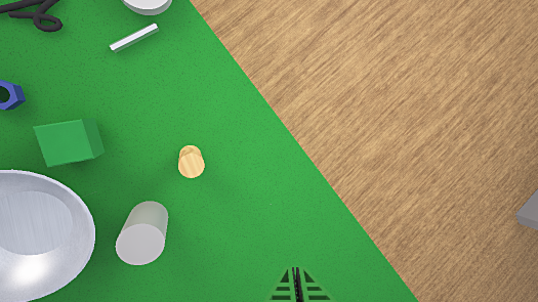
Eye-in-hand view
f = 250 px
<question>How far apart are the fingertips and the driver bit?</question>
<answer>0.284 meters.</answer>
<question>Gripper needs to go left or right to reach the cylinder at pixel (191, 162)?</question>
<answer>Left.</answer>
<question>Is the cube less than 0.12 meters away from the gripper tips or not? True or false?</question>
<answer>False.</answer>
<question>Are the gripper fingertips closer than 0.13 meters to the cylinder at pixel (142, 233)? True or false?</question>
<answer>False.</answer>
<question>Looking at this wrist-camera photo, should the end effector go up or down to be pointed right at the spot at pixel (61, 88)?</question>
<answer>Up.</answer>
